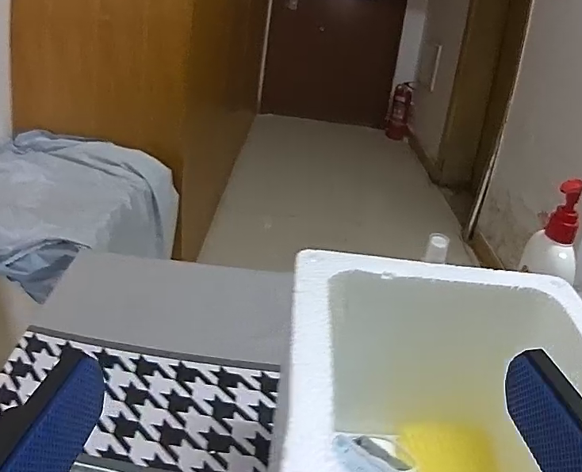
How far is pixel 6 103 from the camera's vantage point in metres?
1.297

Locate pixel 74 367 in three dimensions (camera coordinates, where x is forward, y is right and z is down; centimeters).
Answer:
(9.8, -4.8, 3.0)

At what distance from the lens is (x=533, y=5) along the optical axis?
1722mm

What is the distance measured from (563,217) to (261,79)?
3.623 metres

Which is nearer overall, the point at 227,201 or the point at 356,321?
the point at 356,321

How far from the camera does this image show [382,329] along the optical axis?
289mm

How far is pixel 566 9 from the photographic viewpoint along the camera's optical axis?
1.468 metres

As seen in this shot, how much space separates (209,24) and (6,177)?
31.06 inches

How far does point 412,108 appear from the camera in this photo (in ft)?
11.758

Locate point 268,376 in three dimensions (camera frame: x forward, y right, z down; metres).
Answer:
(0.410, -0.020, 0.122)

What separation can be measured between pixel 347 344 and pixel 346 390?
0.041 m

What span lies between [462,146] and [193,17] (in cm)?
203.5

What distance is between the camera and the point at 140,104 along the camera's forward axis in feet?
4.350

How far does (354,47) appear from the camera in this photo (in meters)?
3.589

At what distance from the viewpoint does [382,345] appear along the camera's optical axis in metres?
0.295

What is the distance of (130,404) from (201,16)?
1.252 m

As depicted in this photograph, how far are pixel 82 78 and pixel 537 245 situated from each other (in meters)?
1.313

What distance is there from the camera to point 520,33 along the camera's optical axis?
190.1 centimetres

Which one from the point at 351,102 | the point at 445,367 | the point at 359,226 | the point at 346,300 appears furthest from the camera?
the point at 351,102

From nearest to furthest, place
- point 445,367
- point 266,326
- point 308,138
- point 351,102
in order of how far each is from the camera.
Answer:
point 445,367 → point 266,326 → point 308,138 → point 351,102

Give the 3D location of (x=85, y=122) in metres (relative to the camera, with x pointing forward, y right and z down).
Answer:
(1.355, -0.624, -0.337)

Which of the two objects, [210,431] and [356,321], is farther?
[210,431]
